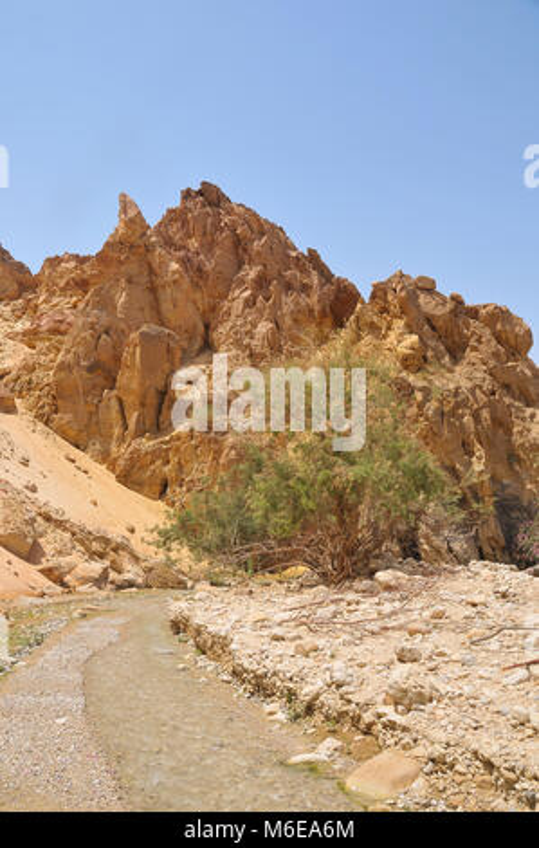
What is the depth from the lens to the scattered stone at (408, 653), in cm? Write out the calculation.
Opposite edges: (395, 654), (422, 654)
Real span parallel to the image plane ≈ 28.5 cm
Span in the image = 422 − 395 = 27 px
Focal length ≈ 650 px
Distance from the camera = focal length × real span ÷ span in the image = 650 × 28.5 ÷ 27 = 686.1 cm
